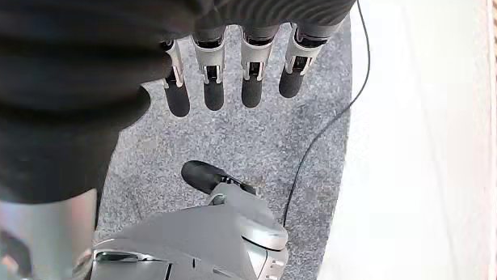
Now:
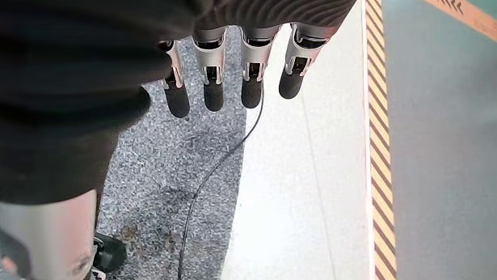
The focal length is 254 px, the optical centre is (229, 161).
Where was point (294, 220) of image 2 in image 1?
[404, 179]
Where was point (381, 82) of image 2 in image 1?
out of view
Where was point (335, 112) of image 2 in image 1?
[455, 68]
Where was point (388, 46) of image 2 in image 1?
out of view
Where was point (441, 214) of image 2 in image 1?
out of view
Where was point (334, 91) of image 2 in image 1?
[454, 45]
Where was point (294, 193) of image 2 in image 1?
[404, 153]
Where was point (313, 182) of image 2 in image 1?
[426, 142]
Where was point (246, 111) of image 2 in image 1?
[352, 75]
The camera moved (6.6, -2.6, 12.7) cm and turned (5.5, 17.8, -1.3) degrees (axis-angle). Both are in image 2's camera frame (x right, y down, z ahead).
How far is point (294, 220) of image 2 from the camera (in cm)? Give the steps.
In image 1: (404, 179)
Lens distortion: small
Without the rotation = (404, 179) rotated by (-5.5, -17.8, 1.3) degrees = (306, 202)
Disparity in y = 202 - 220 = -18 px
Pixels from centre = 202 - 161 = 41 px
Depth = (focal length × move down - pixels from centre × move ahead) / disparity = (254 × (-2.6) - 41 × 12.7) / (-18) = (-660.4 - 520.7) / (-18) = -1181.1 / (-18) = 65.6 cm
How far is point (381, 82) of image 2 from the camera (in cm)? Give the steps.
In image 1: out of view, so can't triangulate
Depth ≈ 96.0 cm
